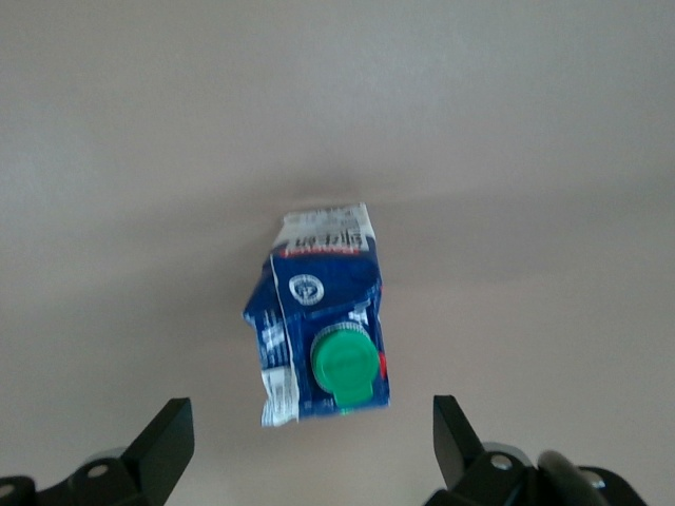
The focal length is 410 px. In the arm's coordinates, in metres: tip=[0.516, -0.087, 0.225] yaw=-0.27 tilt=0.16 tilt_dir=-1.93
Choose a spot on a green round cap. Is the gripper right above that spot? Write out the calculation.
Green round cap: at (345, 358)
Where the gripper would land: (317, 364)
Error right in the picture ~ 0.013 m
Error up in the picture ~ 0.001 m
Picture right, in the arm's axes = (cos(yaw), sin(yaw)) = (cos(-0.27), sin(-0.27)) = (0.964, -0.267)
Picture up, in the arm's axes = (-sin(yaw), cos(yaw)) = (0.267, 0.964)
Move = error right * picture right + error up * picture up = 0.013 * (0.964, -0.267) + 0.001 * (0.267, 0.964) = (0.013, -0.003) m
Goal = tip + move = (0.516, -0.087) + (0.013, -0.003) = (0.529, -0.090) m
Distance to move = sqrt(0.013**2 + (-0.003)**2) = 0.013 m
Lined up (within 0.02 m)? 0.013 < 0.02, so yes
